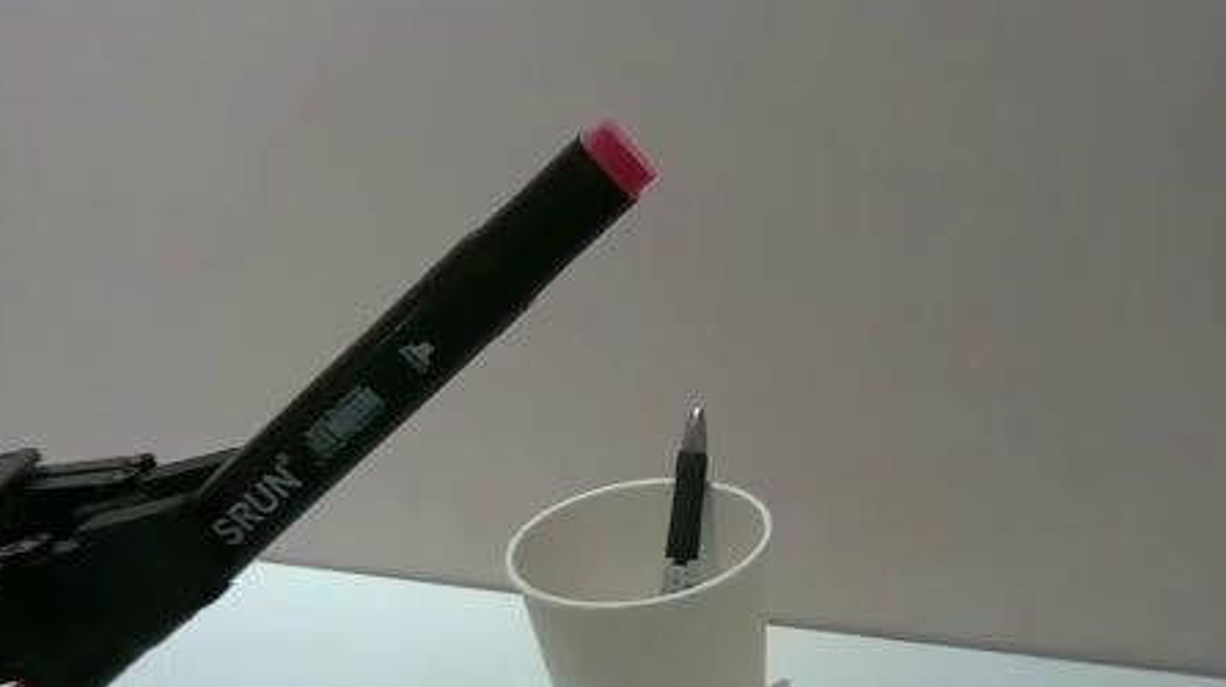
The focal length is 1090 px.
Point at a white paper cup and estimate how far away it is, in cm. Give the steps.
Location: (658, 674)
Opposite edges: (547, 665), (761, 672)
Span in the image = √((761 - 547)² + (672 - 665)²) = 214 px
Real span ≈ 7.0 cm
Distance = focal length · real span / span in the image = 1090 · 7.0 / 214 = 35.7 cm
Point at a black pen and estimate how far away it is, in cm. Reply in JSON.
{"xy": [680, 550], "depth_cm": 38.4}
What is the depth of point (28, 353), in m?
0.651
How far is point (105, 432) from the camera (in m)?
0.655
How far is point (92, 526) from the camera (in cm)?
18.7
